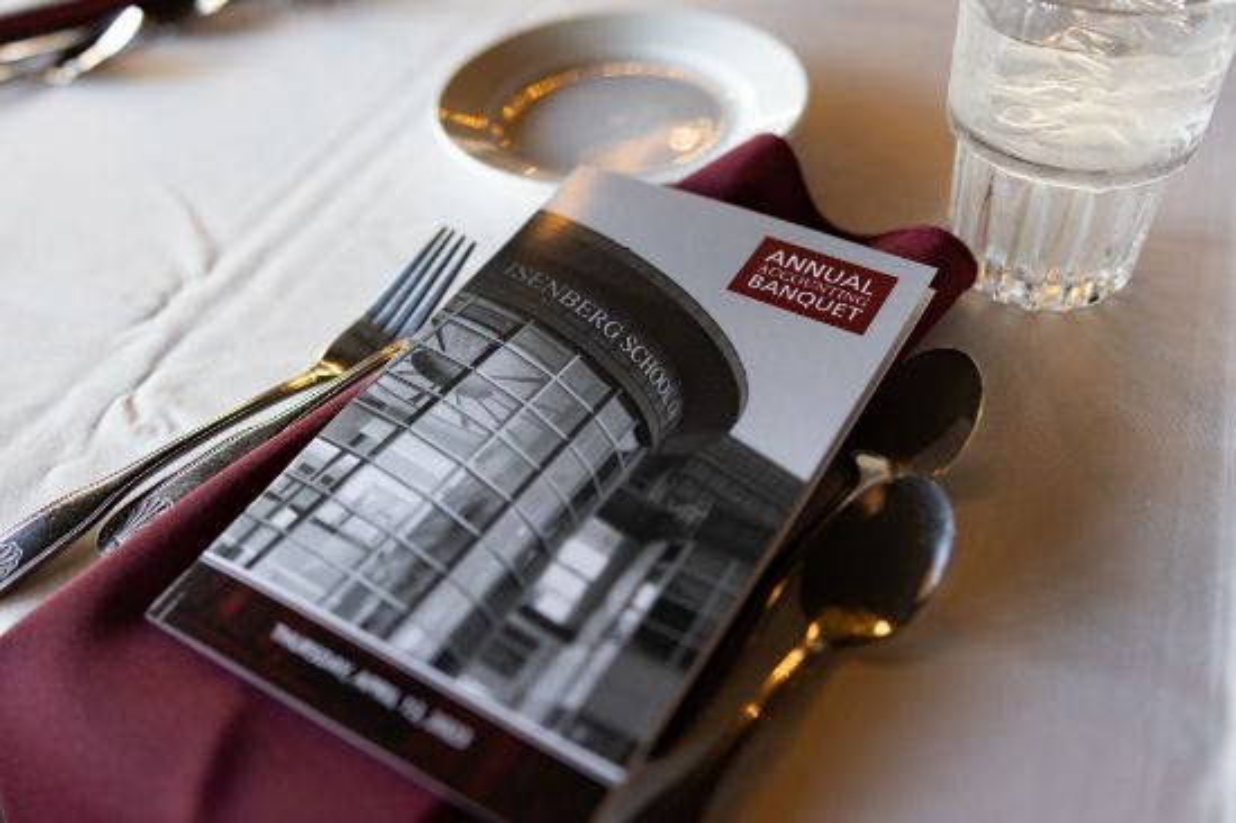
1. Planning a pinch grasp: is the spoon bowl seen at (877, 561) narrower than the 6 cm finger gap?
yes
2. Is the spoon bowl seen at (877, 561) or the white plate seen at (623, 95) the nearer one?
the spoon bowl
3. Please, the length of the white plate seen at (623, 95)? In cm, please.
16.0 cm
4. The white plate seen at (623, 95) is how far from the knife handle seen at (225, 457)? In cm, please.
27.7 cm
